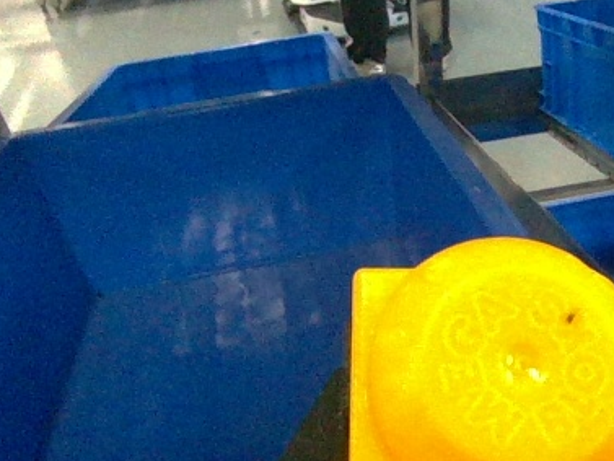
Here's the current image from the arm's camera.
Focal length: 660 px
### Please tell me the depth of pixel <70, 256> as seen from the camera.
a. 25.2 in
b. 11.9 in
a

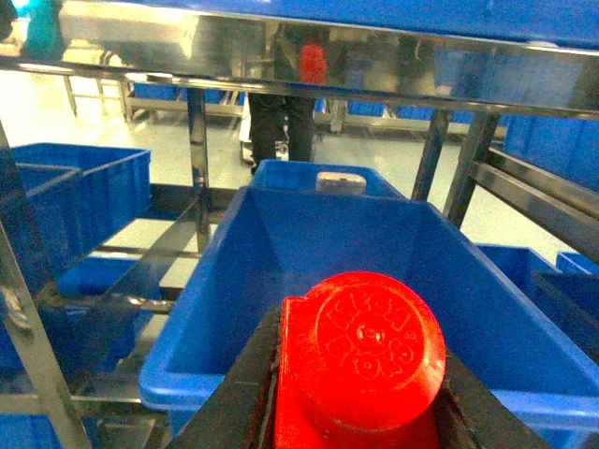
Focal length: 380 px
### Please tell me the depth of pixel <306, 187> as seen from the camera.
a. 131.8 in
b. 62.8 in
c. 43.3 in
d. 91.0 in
c

